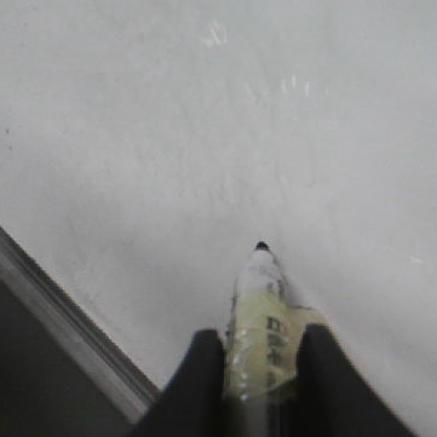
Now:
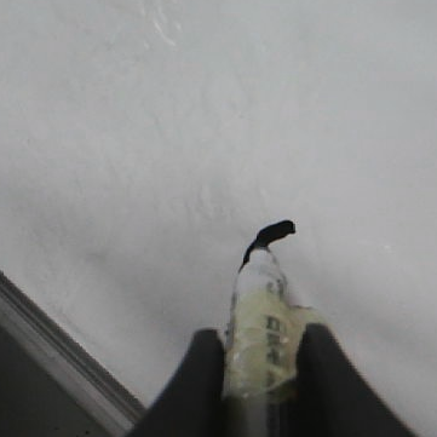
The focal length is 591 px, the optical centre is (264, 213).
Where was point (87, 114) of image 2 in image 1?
[120, 105]
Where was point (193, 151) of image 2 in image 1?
[217, 140]
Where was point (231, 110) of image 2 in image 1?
[255, 100]
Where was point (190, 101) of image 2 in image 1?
[217, 91]
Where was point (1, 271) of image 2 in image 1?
[33, 258]
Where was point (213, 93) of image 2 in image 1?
[239, 84]
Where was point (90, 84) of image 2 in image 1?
[123, 77]
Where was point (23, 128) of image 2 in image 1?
[60, 120]
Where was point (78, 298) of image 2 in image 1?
[103, 285]
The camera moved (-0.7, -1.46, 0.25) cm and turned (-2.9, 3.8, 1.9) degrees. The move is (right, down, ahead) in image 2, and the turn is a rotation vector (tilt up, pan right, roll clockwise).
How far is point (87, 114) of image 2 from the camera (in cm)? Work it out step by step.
Same point in image 1: (120, 105)
Lens distortion: small
Without the rotation = (120, 105) rotated by (2.9, -3.8, -1.9) degrees = (72, 77)
Parallax in y = 77 − 114 = -37 px
Pixels from centre = 77 − 213 = -136 px
Depth = (focal length × move down − pixels from centre × move ahead) ÷ parallax = (591 × (-1.46) − (-136) × 0.25) ÷ (-37) = (-862.86 − (-34)) ÷ (-37) = -828.86 ÷ (-37) = 22.4 cm
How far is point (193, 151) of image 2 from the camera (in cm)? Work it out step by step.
Same point in image 1: (217, 140)
Lens distortion: small
Without the rotation = (217, 140) rotated by (2.9, -3.8, -1.9) degrees = (174, 111)
Parallax in y = 111 − 151 = -40 px
Pixels from centre = 111 − 213 = -102 px
Depth = (focal length × move down − pixels from centre × move ahead) ÷ parallax = (591 × (-1.46) − (-102) × 0.25) ÷ (-40) = (-862.86 − (-25.5)) ÷ (-40) = -837.36 ÷ (-40) = 20.9 cm
